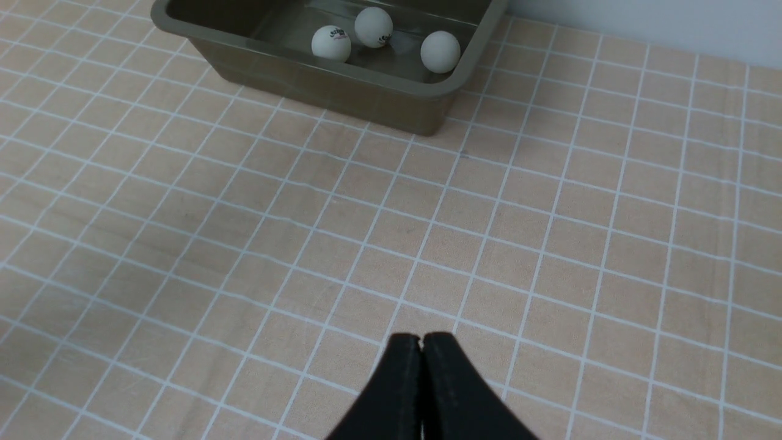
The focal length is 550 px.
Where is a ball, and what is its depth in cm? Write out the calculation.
Pixel: (441, 49)
Endpoints: (440, 30), (440, 73)
Span in the image = 73 - 30 = 43 px
Real span ~ 4.0 cm
Distance from the camera = focal length * real span / span in the image = 550 * 4.0 / 43 = 51.2 cm
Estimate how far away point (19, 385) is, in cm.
41.9
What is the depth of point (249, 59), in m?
0.503
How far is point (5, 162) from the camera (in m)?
0.537
